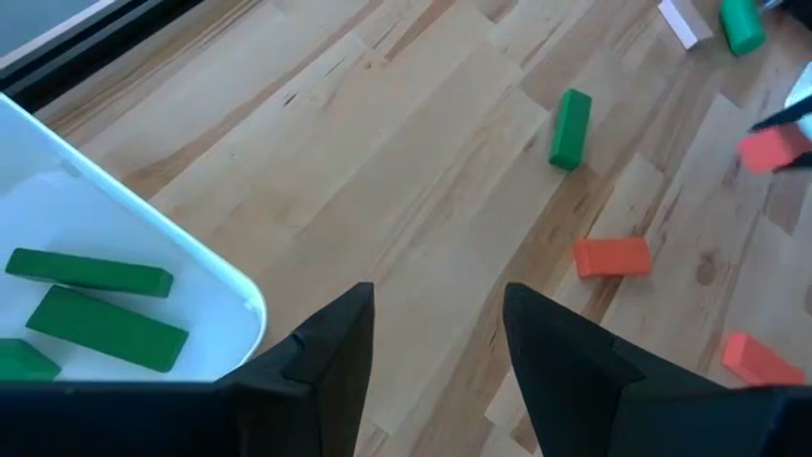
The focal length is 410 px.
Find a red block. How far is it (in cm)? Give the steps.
Pixel: (770, 146)
Edge pixels: (766, 129), (782, 165)
Size in the image = √((782 − 766)² + (165 − 129)²) = 39 px
Actual size ≈ 3.1 cm
Distance from the camera = focal length × actual size ÷ size in the image = 410 × 3.1 ÷ 39 = 32.6 cm
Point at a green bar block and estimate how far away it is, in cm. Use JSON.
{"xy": [52, 267], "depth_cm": 23.0}
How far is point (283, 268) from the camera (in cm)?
28.0
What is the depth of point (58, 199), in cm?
25.8
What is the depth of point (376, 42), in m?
0.356
